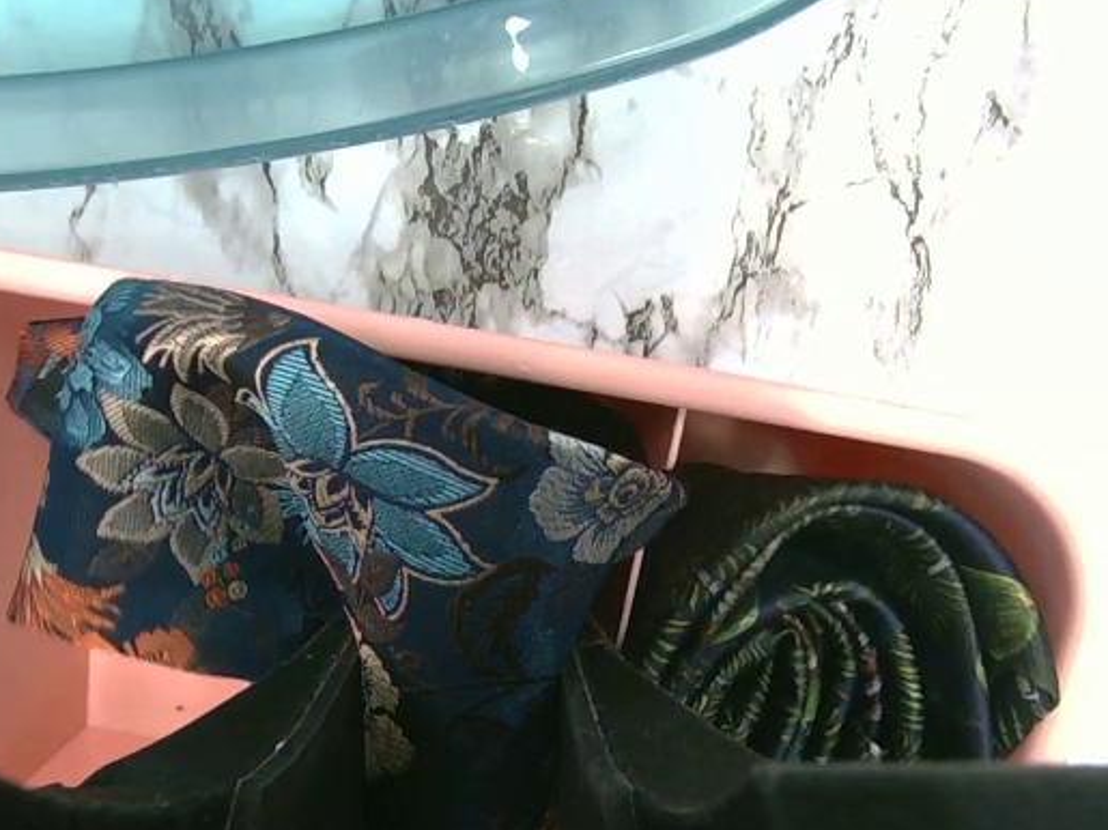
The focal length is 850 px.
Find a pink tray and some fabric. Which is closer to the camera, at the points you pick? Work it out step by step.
Pink tray: pixel (3, 697), depth ~ 17.4 cm
Fabric: pixel (837, 622), depth ~ 14.0 cm
Depths: 14.0 < 17.4
Closer to the camera: fabric
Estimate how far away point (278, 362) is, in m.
0.10
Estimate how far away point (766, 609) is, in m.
0.13
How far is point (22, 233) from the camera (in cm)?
19.1
